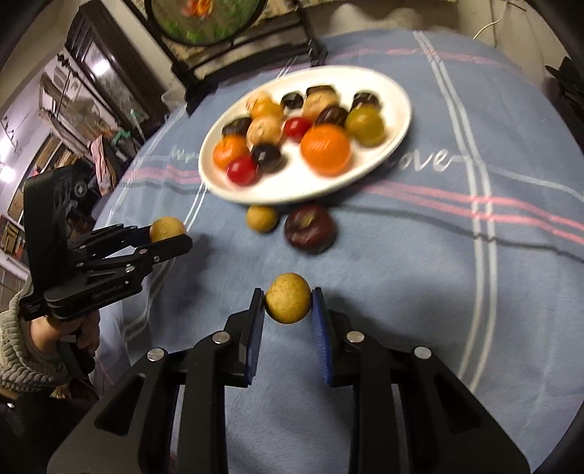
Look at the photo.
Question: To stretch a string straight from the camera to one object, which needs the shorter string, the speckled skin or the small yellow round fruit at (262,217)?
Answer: the speckled skin

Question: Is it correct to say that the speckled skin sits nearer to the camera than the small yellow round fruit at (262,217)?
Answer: yes

